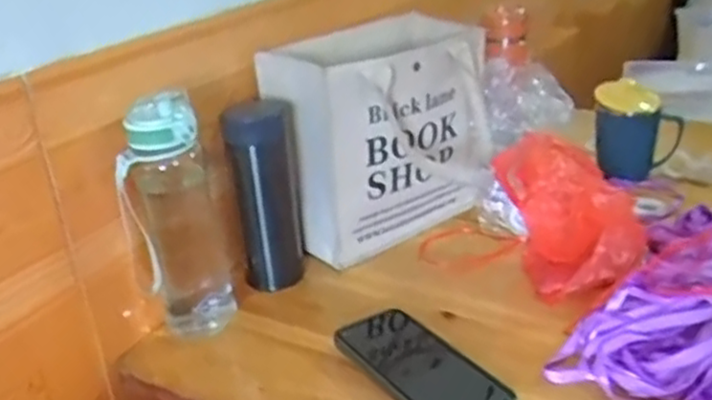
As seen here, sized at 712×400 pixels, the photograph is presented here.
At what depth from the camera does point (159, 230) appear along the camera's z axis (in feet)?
2.179

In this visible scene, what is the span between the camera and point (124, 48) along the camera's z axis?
0.602 m

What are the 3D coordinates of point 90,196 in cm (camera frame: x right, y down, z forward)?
(-24.2, -0.3, 65.8)

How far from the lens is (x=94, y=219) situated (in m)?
0.668

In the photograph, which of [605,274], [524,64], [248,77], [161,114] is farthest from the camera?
[524,64]

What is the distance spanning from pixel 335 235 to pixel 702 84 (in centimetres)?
121.9

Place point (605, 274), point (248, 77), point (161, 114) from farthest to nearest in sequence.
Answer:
point (248, 77)
point (605, 274)
point (161, 114)

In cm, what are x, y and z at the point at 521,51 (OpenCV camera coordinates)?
(23.8, -21.5, 104.2)

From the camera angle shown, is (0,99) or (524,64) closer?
(0,99)

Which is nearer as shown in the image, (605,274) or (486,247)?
(605,274)

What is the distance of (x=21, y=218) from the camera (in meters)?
0.578

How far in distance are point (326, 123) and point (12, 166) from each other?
30.1cm

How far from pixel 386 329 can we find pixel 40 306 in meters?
0.405

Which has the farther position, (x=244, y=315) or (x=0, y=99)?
(x=244, y=315)

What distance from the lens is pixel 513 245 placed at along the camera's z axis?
805 mm

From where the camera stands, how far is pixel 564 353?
617 millimetres

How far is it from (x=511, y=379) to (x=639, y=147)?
0.496 meters

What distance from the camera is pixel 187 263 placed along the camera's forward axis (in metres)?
0.703

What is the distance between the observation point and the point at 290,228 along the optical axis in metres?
0.762

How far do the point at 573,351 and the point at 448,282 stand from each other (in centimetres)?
16.5

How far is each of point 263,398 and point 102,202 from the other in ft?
0.762

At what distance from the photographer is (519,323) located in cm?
68.4

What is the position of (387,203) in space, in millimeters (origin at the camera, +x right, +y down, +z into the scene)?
(35, 4, 809)
